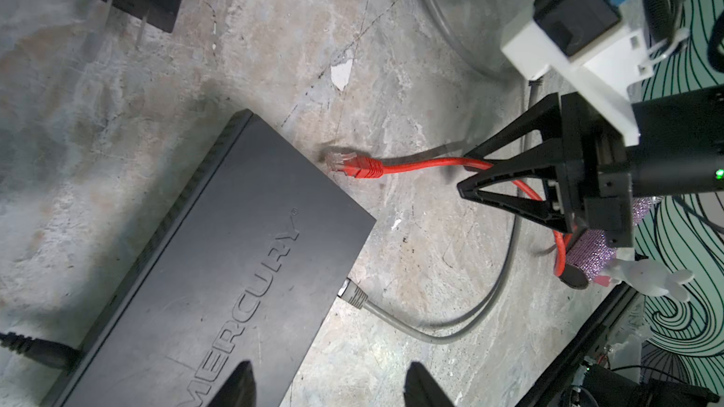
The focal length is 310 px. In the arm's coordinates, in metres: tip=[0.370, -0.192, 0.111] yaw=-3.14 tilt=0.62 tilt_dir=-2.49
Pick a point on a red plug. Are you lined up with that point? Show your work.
Red plug: at (358, 166)
Going straight down, the gripper lands at: (248, 287)
Gap right in the picture ≈ 0.085 m
Gap up in the picture ≈ 0.057 m
Picture right, in the arm's axes = (cos(yaw), sin(yaw)) = (cos(-3.14), sin(-3.14)) = (-1.000, -0.002)
Picture up, in the arm's axes = (-sin(yaw), cos(yaw)) = (0.002, -1.000)
Move = gap right × picture right + gap up × picture up = 0.085 × (-1.000, -0.002) + 0.057 × (0.002, -1.000) = (-0.085, -0.057) m
Target = tip + move = (0.370, -0.192) + (-0.085, -0.057) = (0.285, -0.249) m
Length of the move = √((-0.085)² + (-0.057)²) = 0.102 m
Lined up (within 0.02 m)? 0.102 ≥ 0.02, so no
